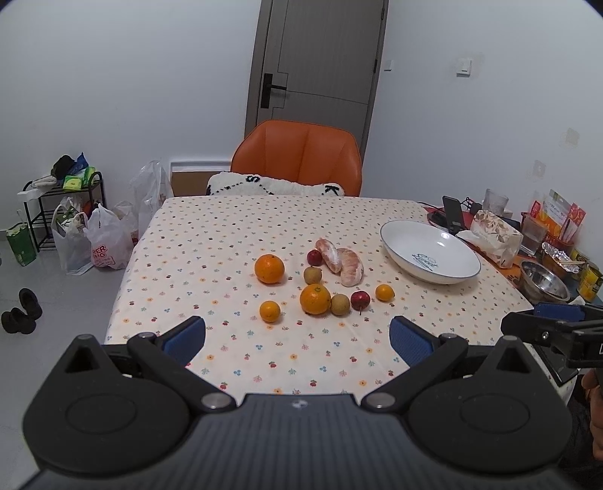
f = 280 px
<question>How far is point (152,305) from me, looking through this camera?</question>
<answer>31.8 centimetres.</answer>
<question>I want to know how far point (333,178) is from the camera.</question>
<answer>96.9 centimetres.</answer>
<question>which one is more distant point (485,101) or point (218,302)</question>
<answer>Point (485,101).</answer>
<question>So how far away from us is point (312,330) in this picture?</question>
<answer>32.7 centimetres.</answer>
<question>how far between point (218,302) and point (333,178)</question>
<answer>73.9 centimetres.</answer>
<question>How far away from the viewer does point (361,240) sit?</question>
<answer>54.2 centimetres.</answer>
